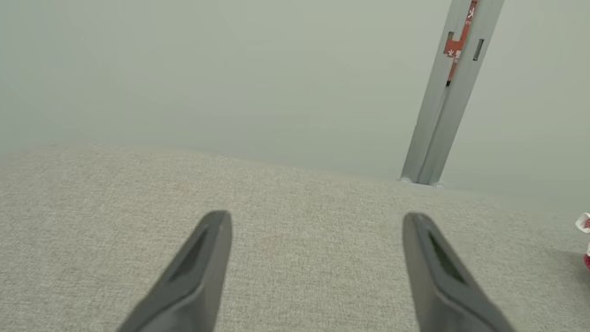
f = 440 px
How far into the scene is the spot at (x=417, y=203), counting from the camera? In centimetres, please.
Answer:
The camera is separated from the spot at (x=417, y=203) by 43.3 centimetres.
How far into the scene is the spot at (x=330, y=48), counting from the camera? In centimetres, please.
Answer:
The camera is separated from the spot at (x=330, y=48) by 71.9 centimetres.
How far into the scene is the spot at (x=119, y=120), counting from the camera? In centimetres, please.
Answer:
The camera is separated from the spot at (x=119, y=120) by 78.4 centimetres.
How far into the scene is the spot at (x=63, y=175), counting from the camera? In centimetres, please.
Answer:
The camera is separated from the spot at (x=63, y=175) by 39.6 centimetres.
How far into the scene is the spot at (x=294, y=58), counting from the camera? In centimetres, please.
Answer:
The camera is separated from the spot at (x=294, y=58) by 72.9 centimetres.
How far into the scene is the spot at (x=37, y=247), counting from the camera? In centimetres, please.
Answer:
The camera is separated from the spot at (x=37, y=247) by 29.7 centimetres.
